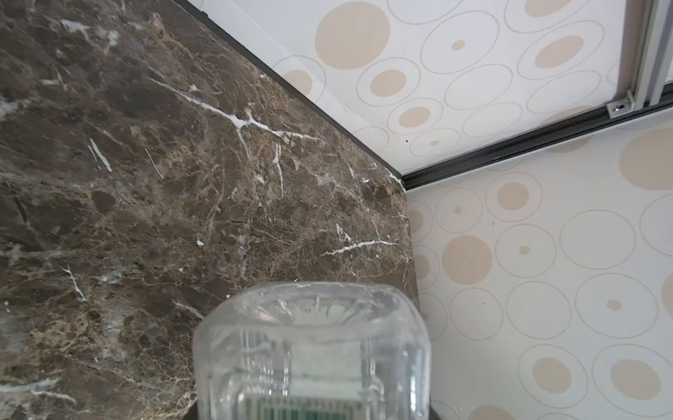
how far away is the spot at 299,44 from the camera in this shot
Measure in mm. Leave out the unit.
464

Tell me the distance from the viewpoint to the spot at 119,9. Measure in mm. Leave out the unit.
281

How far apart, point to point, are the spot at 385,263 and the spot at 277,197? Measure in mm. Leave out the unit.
290

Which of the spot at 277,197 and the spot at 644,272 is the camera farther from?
spot at 644,272

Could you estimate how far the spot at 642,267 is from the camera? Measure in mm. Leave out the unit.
578

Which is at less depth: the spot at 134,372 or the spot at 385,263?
spot at 134,372

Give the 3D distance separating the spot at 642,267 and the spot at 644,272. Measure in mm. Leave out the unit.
9

